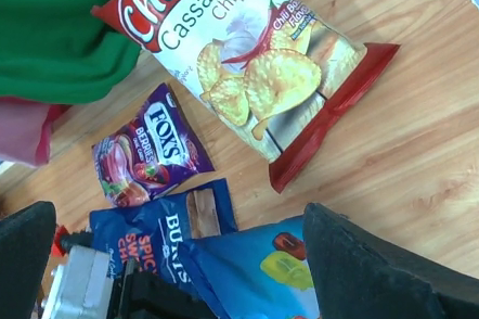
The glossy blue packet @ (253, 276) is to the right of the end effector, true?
Yes.
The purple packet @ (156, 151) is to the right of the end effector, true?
No.
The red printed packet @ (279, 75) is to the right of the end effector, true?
Yes.
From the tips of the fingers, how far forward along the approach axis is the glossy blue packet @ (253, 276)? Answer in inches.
2.1 inches.
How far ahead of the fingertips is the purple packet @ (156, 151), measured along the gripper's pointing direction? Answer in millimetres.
253 millimetres.
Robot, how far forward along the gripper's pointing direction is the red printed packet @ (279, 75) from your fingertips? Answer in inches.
8.9 inches.
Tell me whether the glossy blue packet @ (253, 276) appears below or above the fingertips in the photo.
Below.
